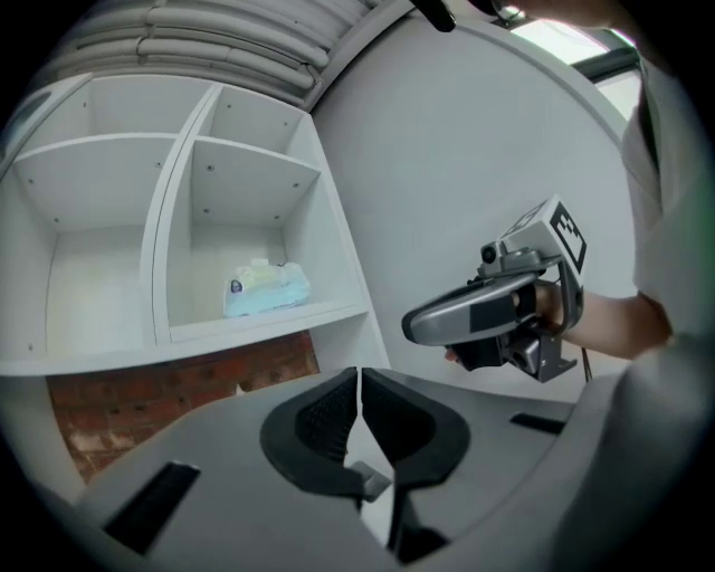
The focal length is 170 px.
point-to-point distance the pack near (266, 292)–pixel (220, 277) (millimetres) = 239
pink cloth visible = No.
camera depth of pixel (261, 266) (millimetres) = 245
